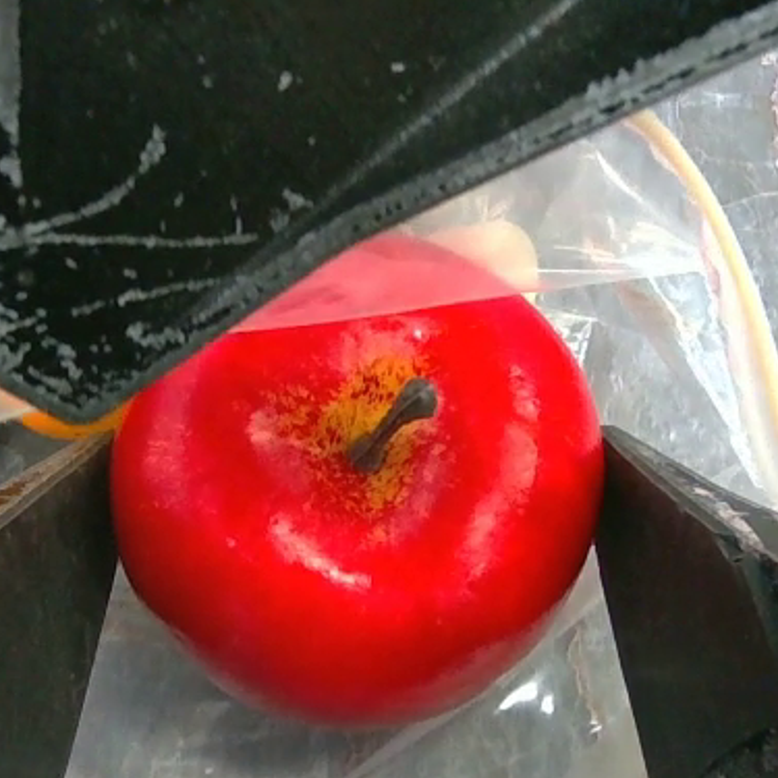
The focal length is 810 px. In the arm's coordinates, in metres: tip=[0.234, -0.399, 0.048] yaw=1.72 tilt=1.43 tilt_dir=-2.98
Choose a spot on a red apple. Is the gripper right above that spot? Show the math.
Red apple: pixel (357, 503)
Where the gripper would land: (354, 445)
Gap right in the picture ≈ 0.003 m
Gap up in the picture ≈ -0.023 m
Picture right, in the arm's axes = (cos(yaw), sin(yaw)) = (cos(1.72), sin(1.72)) = (-0.149, 0.989)
Picture up, in the arm's axes = (-sin(yaw), cos(yaw)) = (-0.989, -0.149)
Move = gap right * picture right + gap up * picture up = 0.003 * (-0.149, 0.989) + (-0.023) * (-0.989, -0.149) = (0.022, 0.006) m
Target = tip + move = (0.234, -0.399) + (0.022, 0.006) = (0.256, -0.393) m
Distance to move = sqrt(0.022^2 + 0.006^2) = 0.023 m
Lined up (within 0.02 m)? 0.023 >= 0.02, so no
